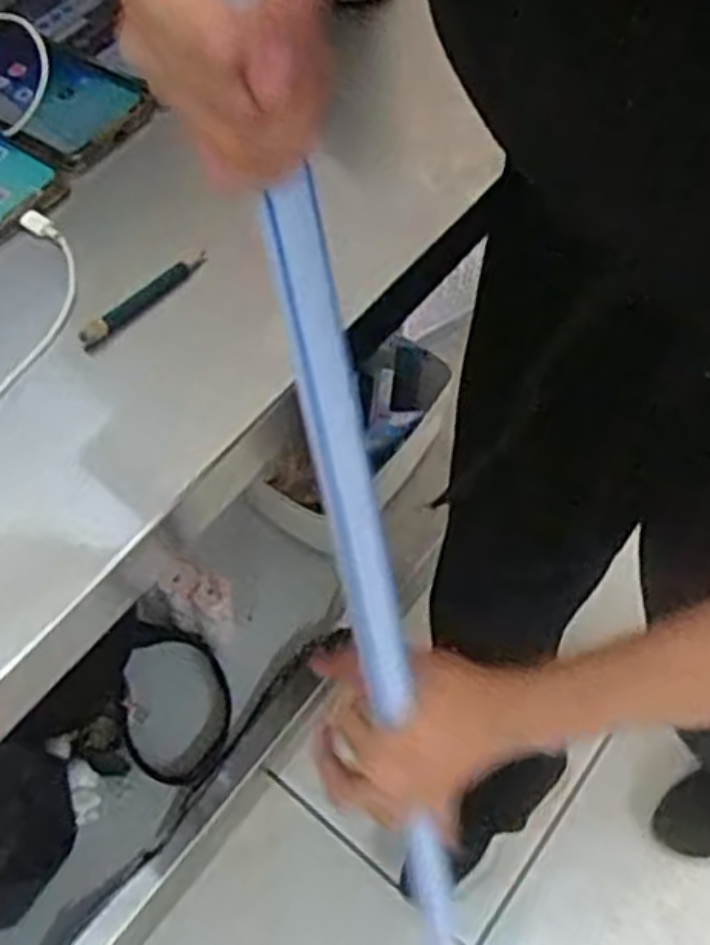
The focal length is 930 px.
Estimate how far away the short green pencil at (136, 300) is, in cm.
50.5
